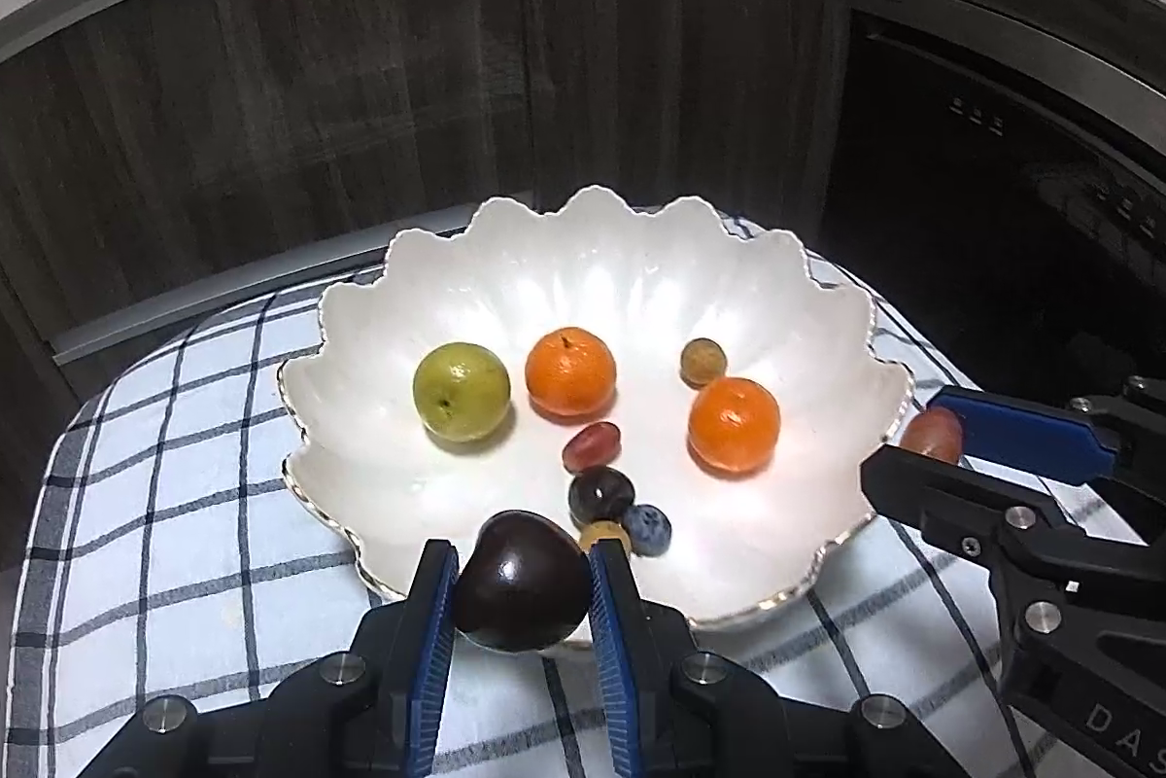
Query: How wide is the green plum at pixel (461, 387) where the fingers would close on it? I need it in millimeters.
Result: 46 mm, roughly.
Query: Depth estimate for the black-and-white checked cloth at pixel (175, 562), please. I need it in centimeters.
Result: Around 26 cm.
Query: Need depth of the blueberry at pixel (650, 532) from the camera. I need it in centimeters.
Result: Depth: 24 cm.
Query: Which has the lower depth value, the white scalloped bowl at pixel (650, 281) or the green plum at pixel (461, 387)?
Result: The closer one is the green plum.
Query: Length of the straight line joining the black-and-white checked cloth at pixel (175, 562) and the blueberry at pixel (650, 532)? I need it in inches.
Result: I'd say 9 in.
